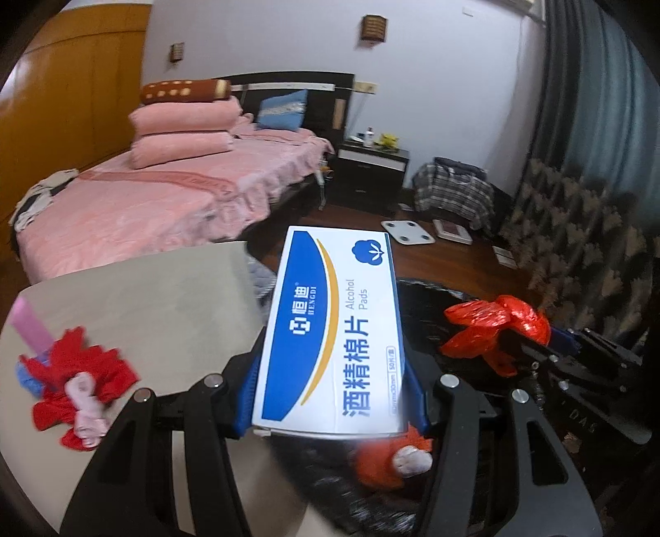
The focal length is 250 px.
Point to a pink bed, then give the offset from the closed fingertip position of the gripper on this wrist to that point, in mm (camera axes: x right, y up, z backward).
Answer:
(144,202), offset (-631, 268, -530)

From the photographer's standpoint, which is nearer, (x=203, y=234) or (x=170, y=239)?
(x=170, y=239)

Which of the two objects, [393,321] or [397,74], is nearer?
[393,321]

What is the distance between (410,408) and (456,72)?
2196 mm

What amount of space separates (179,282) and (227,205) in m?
0.588

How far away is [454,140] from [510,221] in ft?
2.468

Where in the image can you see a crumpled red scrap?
(81,357)

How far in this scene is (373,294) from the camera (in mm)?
109

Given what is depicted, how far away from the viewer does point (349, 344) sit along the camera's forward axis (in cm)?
9.4

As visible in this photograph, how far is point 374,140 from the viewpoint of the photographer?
1.800m

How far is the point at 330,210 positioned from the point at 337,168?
0.306m

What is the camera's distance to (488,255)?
154.3 cm

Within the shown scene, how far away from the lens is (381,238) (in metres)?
0.132

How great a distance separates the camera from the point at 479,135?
5.018ft

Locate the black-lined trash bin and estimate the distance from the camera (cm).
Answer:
[429,296], 36.5 cm

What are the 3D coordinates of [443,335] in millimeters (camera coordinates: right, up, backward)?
(178, -101, -370)

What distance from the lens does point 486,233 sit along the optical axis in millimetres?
1702

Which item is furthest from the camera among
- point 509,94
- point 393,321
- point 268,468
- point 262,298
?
point 509,94

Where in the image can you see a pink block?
(31, 331)

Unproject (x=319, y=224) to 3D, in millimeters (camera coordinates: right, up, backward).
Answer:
(-82, 299, -1583)

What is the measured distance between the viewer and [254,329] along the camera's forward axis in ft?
0.988
